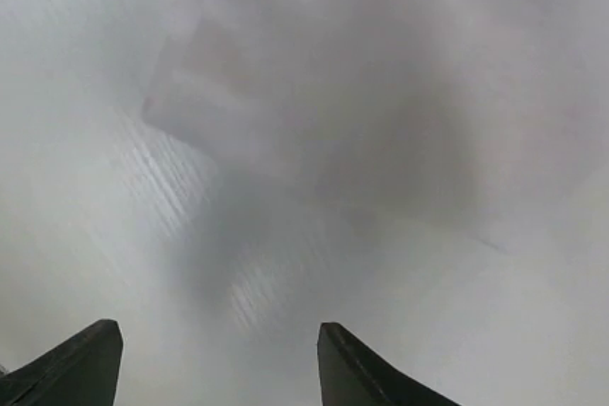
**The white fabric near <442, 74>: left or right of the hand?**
right

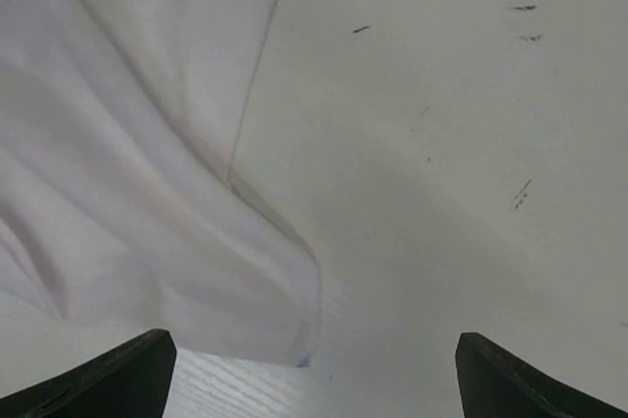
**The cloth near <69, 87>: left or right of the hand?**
left

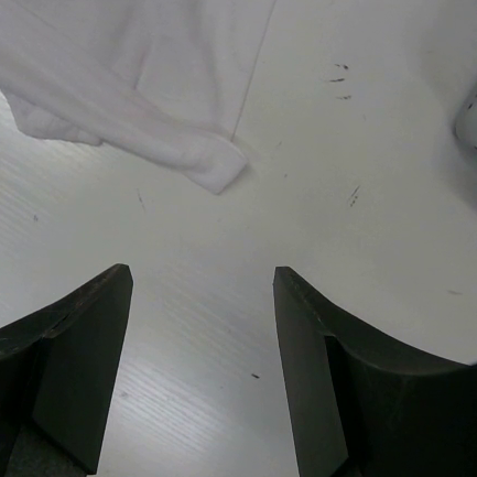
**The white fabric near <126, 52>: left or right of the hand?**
left

